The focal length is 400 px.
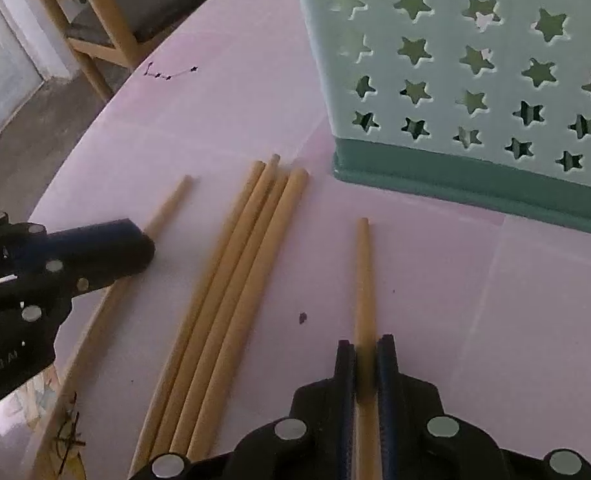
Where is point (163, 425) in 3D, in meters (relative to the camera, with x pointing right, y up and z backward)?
(-0.051, -0.066, -0.129)

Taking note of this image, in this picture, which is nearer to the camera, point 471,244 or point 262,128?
point 471,244

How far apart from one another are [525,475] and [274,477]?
51 mm

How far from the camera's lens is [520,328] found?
11.8cm

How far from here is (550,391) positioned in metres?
0.104

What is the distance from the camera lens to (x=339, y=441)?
7.9 cm

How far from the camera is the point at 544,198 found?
12.8cm

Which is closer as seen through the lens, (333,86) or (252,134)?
(333,86)

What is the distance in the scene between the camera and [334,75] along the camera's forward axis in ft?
0.409

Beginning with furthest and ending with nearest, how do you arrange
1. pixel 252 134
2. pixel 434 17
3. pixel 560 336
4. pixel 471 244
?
pixel 252 134, pixel 471 244, pixel 560 336, pixel 434 17

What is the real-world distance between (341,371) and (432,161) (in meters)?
0.084

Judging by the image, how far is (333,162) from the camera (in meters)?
0.169

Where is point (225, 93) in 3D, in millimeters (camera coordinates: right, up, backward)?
(-44, 86, -222)

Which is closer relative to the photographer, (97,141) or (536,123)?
(536,123)

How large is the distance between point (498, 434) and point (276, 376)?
0.254ft

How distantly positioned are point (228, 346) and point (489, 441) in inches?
3.73

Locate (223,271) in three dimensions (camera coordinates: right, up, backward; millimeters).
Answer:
(-28, -12, -154)

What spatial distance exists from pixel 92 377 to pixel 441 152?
0.169 metres

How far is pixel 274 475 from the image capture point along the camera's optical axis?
69mm

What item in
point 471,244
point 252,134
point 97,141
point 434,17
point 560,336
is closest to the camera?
point 434,17

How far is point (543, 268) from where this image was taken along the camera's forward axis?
4.95 inches

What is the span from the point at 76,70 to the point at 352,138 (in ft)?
5.919

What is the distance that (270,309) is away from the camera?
14.5 cm
